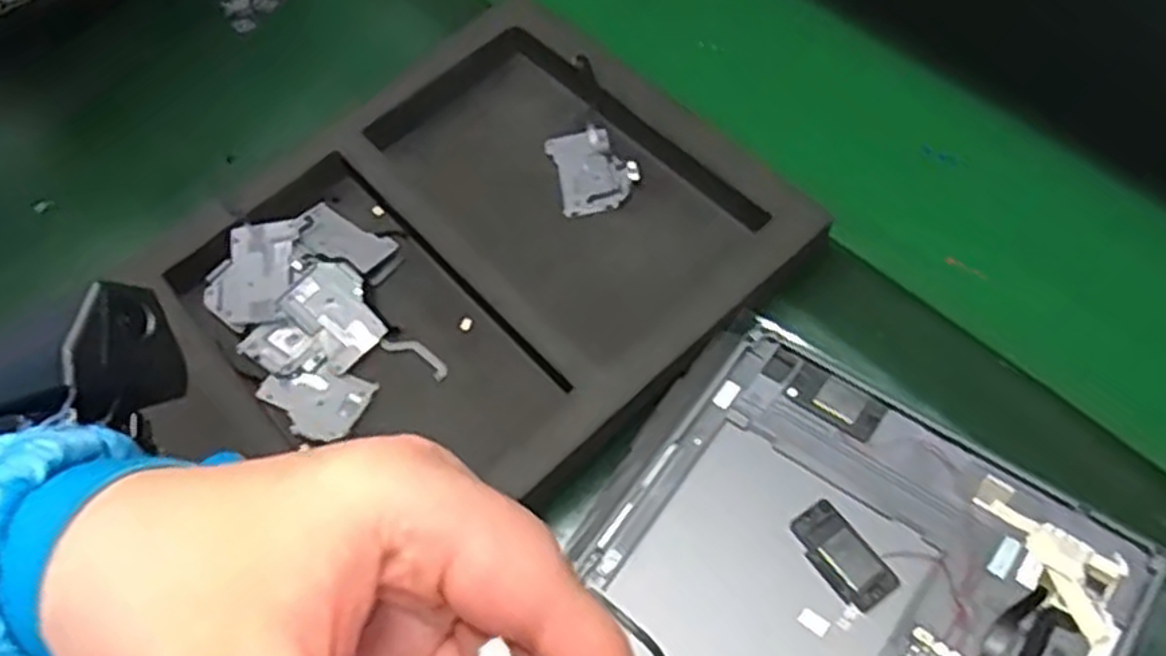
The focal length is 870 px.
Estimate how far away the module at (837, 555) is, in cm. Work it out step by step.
Opposite edges: (802, 512), (880, 601)
Actual size ≈ 4.3 cm
Size in the image = √((880 − 802)² + (601 − 512)²) = 118 px
Depth = focal length × actual size ÷ size in the image = 870 × 4.3 ÷ 118 = 31.7 cm
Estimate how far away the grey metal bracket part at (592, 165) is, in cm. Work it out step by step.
Opposite edges: (589, 124), (615, 209)
Actual size ≈ 4.4 cm
Size in the image = √((615 − 589)² + (209 − 124)²) = 89 px
Depth = focal length × actual size ÷ size in the image = 870 × 4.4 ÷ 89 = 43.0 cm
